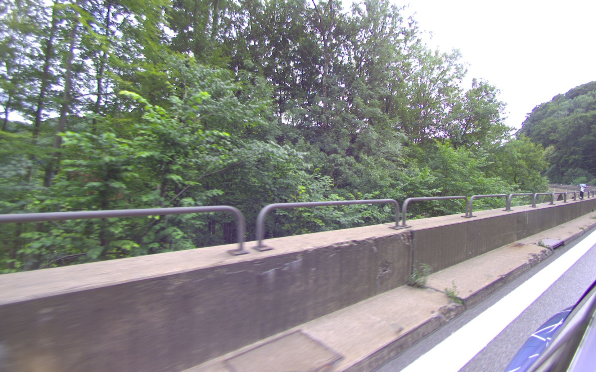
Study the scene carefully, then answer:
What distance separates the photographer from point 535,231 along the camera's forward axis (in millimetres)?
8379

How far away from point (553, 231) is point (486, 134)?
106 ft

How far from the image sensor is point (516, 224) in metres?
7.25

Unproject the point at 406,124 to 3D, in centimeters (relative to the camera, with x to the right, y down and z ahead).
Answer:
(1062, -529, 2905)

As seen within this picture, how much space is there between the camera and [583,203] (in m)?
13.7

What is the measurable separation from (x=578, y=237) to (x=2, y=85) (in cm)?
1841

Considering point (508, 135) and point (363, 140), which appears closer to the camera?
point (363, 140)

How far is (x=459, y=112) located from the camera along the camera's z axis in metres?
28.9

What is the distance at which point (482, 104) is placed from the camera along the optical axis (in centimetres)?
2737

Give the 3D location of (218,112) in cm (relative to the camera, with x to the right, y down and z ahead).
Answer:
(-247, -220, 1003)

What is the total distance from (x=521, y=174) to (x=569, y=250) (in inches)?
1402

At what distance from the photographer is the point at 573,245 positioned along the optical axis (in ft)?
25.3

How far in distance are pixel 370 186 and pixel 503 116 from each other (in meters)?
25.3

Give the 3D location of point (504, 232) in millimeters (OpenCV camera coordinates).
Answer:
(4540, 1037, 6645)

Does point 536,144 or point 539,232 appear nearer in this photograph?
point 539,232

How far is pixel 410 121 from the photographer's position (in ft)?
96.4

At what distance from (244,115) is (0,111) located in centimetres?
2254

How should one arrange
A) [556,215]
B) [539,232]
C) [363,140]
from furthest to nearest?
[363,140] → [556,215] → [539,232]

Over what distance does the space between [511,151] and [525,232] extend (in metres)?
32.7

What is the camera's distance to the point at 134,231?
23.0 feet

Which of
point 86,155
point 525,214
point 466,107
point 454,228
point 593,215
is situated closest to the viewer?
point 454,228

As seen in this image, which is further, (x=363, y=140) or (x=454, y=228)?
(x=363, y=140)

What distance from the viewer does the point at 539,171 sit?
3473 cm
